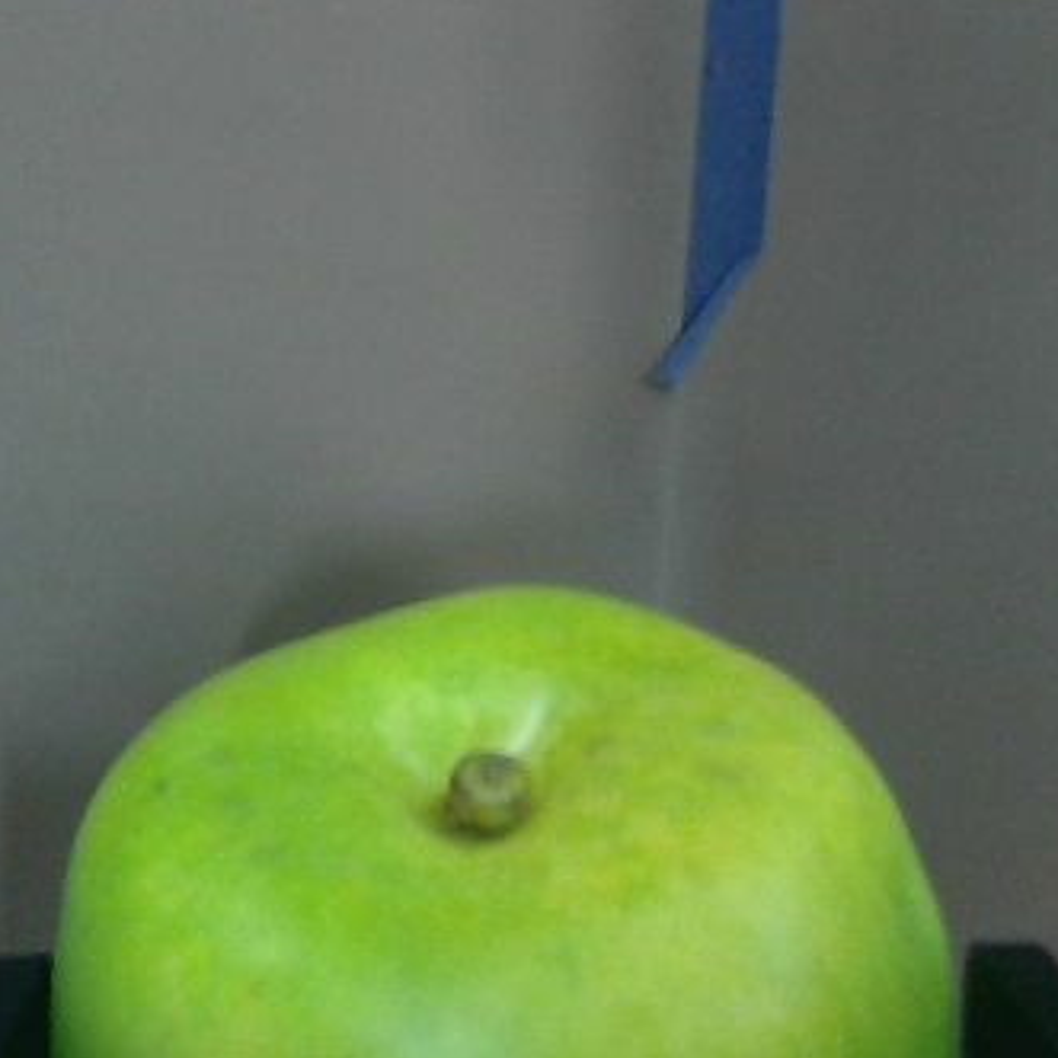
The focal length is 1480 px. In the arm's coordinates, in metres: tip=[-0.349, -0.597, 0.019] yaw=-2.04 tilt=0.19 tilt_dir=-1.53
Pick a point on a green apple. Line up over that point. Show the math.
Green apple: at (500, 899)
Where the gripper would land: (500, 981)
Gap right in the image ~ -0.008 m
Gap up in the image ~ 0.021 m
Image right, in the arm's axes = (cos(yaw), sin(yaw)) = (cos(-2.04), sin(-2.04)) = (-0.452, -0.892)
Image up, in the arm's axes = (-sin(yaw), cos(yaw)) = (0.892, -0.452)
Move = gap right * image right + gap up * image up = -0.008 * (-0.452, -0.892) + 0.021 * (0.892, -0.452) = (0.022, -0.002) m
Target = tip + move = (-0.349, -0.597) + (0.022, -0.002) = (-0.327, -0.599) m
Distance to move = sqrt(0.022**2 + (-0.002)**2) = 0.022 m
Lined up already (within 0.02 m)? 0.022 >= 0.02, so no
